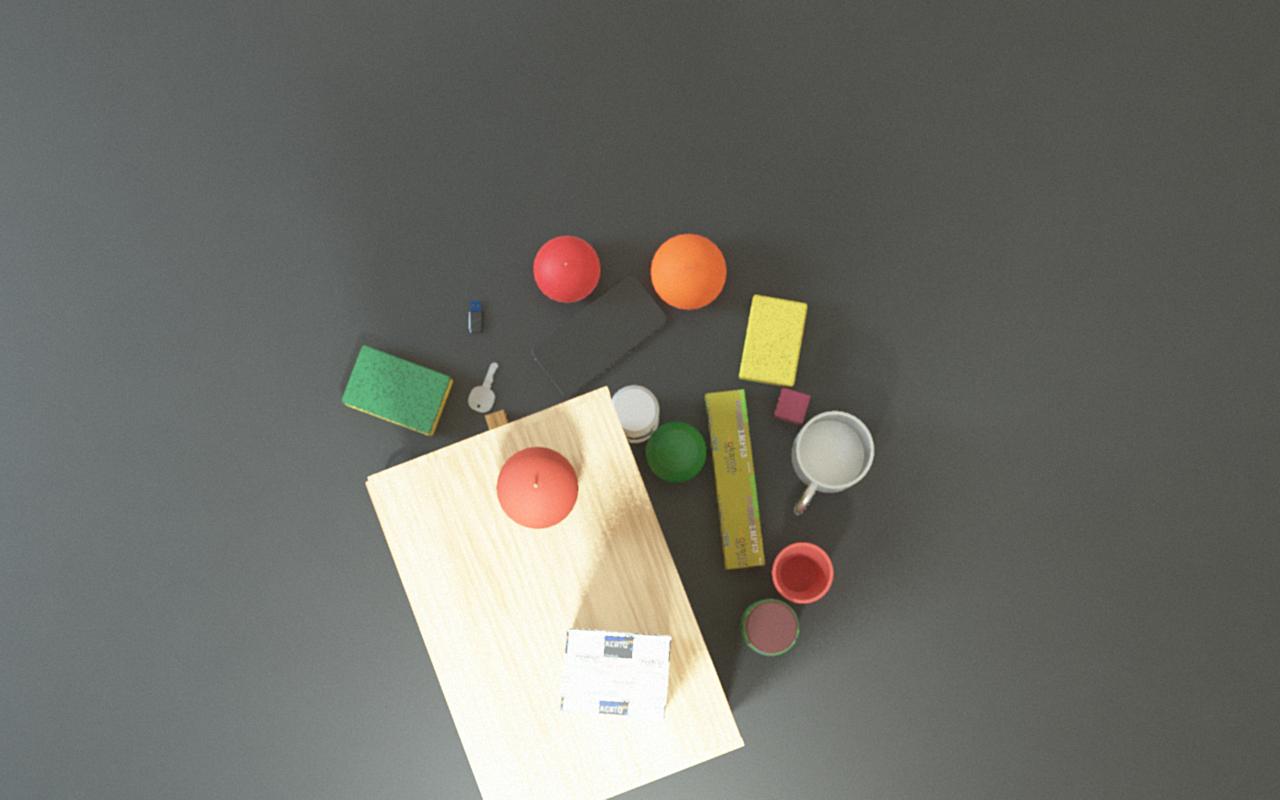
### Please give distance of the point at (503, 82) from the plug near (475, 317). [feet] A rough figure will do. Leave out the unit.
1

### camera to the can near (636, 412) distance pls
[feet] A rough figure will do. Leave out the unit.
9

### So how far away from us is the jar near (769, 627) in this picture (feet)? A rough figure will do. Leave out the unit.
9

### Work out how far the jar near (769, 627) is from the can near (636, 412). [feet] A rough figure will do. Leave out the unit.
1

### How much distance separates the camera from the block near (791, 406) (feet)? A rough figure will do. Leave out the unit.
9

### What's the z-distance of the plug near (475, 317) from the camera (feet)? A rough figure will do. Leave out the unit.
10

